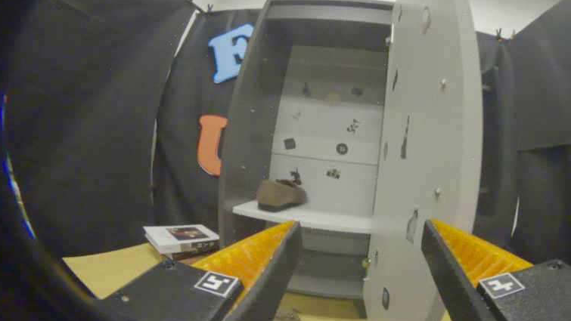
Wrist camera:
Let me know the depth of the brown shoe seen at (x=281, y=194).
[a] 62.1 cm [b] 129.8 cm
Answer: [a] 62.1 cm
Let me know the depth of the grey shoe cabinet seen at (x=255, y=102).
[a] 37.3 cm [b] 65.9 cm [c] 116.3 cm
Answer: [b] 65.9 cm
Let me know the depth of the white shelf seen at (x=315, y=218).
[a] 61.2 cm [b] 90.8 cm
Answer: [a] 61.2 cm
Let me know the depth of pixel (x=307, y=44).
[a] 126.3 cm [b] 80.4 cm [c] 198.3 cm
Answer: [b] 80.4 cm
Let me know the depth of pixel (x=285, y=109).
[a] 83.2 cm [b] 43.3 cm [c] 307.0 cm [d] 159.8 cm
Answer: [a] 83.2 cm
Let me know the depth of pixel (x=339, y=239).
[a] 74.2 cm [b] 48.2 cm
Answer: [a] 74.2 cm
